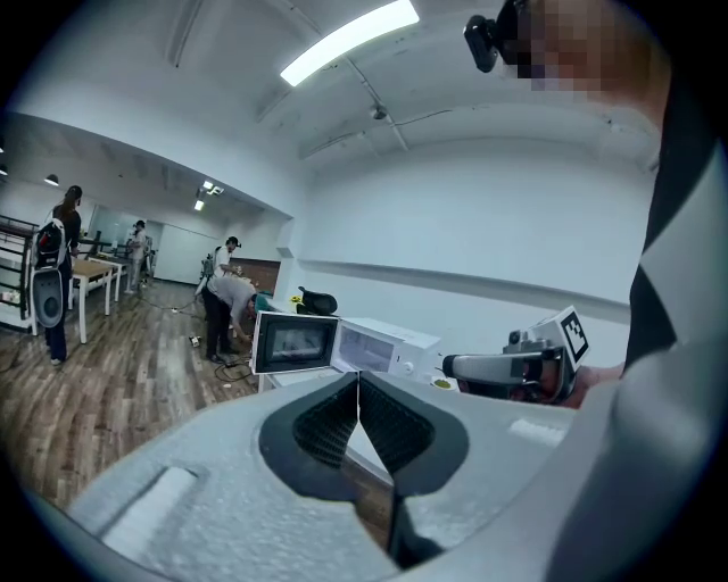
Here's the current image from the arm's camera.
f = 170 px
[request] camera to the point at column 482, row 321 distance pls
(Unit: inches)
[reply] 51.6 inches.
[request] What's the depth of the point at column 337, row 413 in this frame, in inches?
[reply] 3.1 inches.
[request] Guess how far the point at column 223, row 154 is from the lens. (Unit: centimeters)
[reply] 147.9 centimeters.
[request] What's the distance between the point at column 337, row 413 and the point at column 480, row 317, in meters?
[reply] 1.654 meters.
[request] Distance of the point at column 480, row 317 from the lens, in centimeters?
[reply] 132.6 centimeters.
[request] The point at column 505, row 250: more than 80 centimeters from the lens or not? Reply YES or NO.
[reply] YES.
